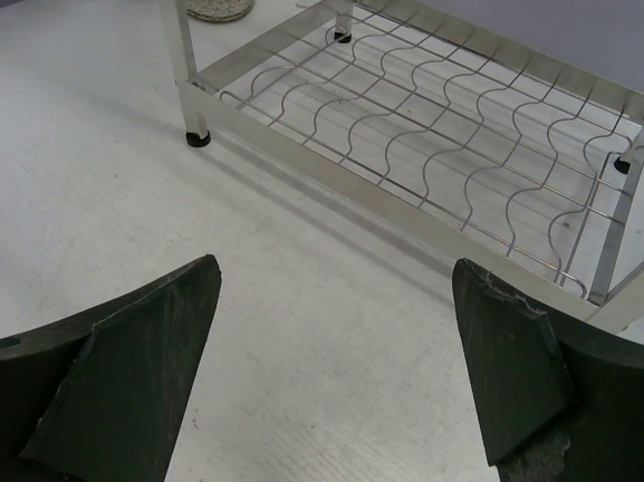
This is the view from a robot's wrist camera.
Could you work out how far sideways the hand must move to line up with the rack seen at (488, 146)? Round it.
right by 6 in
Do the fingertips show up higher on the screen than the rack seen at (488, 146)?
no
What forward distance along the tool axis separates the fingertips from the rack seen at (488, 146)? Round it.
approximately 11 in
